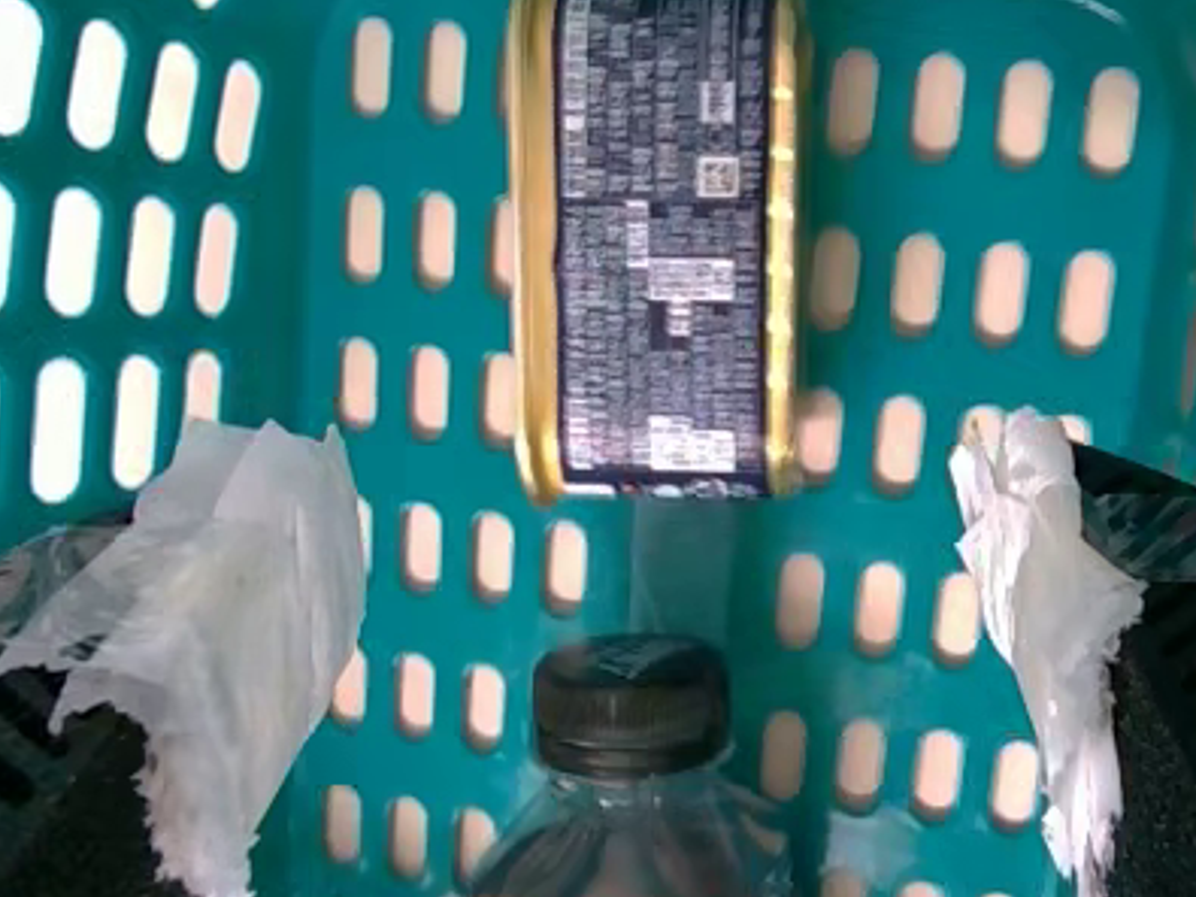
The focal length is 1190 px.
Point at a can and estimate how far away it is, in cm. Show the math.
Position in the image: (655, 98)
Endpoints: (516, 239), (797, 239)
Size in the image = 797 - 516 = 281 px
Actual size ≈ 5.0 cm
Depth = focal length · actual size / size in the image = 1190 · 5.0 / 281 = 21.2 cm
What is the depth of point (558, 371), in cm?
21.4
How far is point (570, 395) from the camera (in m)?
0.214
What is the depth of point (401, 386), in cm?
27.4
